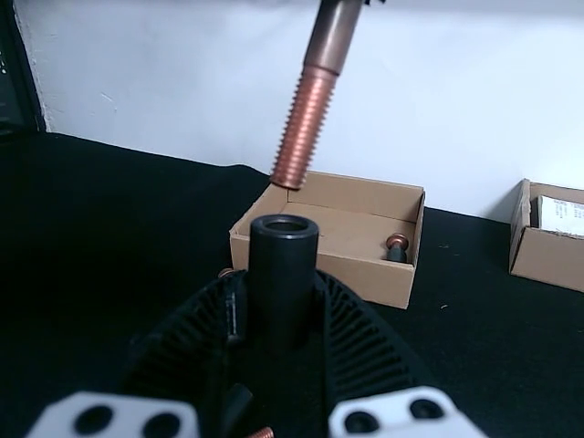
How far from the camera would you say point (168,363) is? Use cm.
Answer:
around 8.8 cm
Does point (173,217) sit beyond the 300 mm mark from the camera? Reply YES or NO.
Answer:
YES
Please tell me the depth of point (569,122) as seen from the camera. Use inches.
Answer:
around 15.2 in
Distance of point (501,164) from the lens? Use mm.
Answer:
around 426 mm
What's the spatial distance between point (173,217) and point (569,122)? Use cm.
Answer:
around 40.1 cm
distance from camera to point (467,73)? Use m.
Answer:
around 0.406 m
